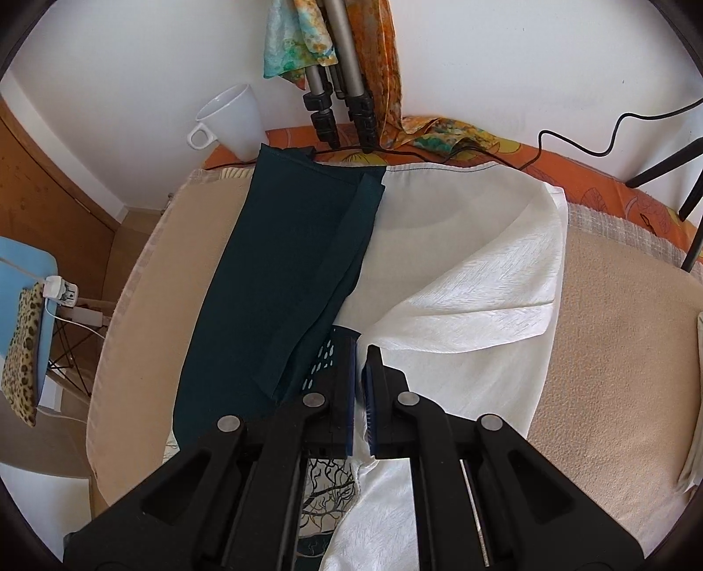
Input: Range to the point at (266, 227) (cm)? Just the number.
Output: 23.9
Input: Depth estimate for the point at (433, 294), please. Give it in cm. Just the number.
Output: 13.6
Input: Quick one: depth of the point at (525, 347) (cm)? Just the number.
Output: 14.1
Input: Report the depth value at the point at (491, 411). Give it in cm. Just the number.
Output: 13.2
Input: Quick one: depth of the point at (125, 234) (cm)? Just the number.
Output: 103.0
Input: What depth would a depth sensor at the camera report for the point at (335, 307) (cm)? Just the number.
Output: 18.8
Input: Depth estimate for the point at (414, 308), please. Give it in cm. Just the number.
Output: 13.3
